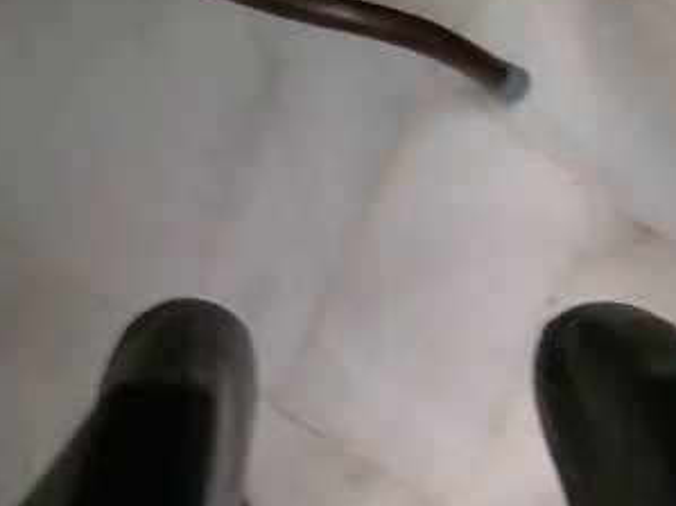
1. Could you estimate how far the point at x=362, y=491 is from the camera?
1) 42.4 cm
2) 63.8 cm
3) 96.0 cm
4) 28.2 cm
2) 63.8 cm
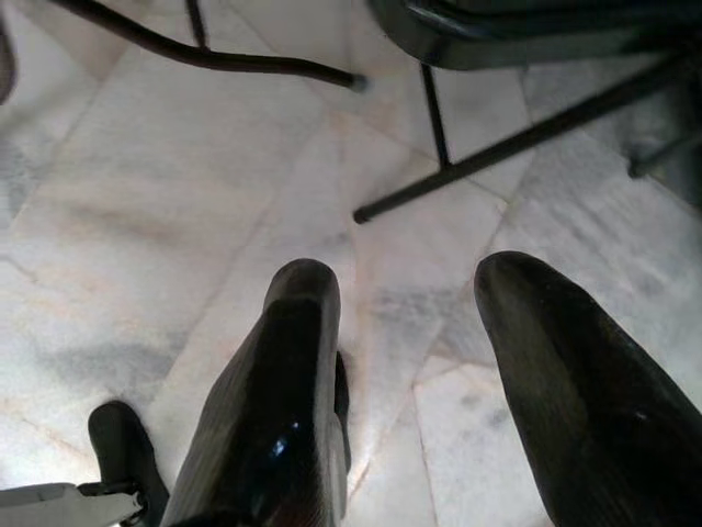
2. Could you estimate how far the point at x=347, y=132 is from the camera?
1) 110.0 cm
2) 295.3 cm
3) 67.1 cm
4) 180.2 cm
3) 67.1 cm
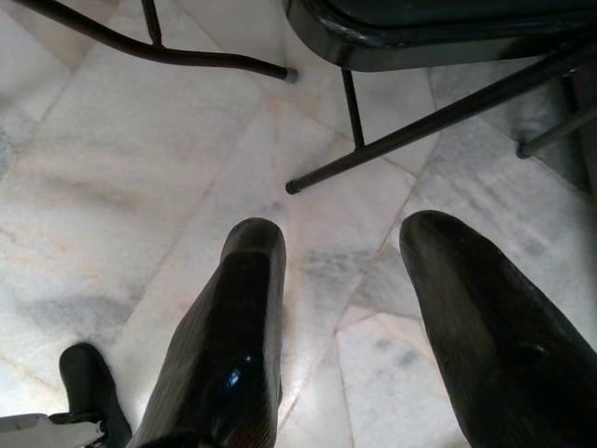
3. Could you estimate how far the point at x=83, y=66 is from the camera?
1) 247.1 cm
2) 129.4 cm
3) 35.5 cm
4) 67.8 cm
4) 67.8 cm
